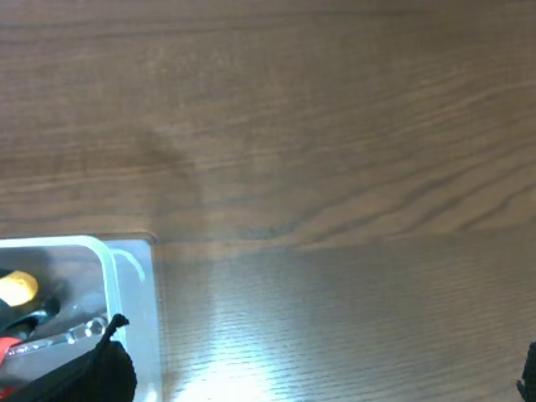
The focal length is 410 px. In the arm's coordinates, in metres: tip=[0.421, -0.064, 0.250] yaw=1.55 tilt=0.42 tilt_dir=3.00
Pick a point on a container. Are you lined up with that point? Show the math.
Container: pixel (97, 271)
Where the gripper would land: (310, 261)
Error right in the picture ≈ -0.183 m
Error up in the picture ≈ -0.008 m
Picture right, in the arm's axes = (cos(yaw), sin(yaw)) = (cos(1.55), sin(1.55)) = (0.021, 1.000)
Picture up, in the arm's axes = (-sin(yaw), cos(yaw)) = (-1.000, 0.021)
Move = error right · picture right + error up · picture up = -0.183 · (0.021, 1.000) + (-0.008) · (-1.000, 0.021) = (0.004, -0.183) m
New position = tip + move = (0.421, -0.064) + (0.004, -0.183) = (0.425, -0.247) m
Distance to move = √(0.004² + (-0.183)²) = 0.183 m
Lined up (within 0.02 m)? 0.183 ≥ 0.02, so no
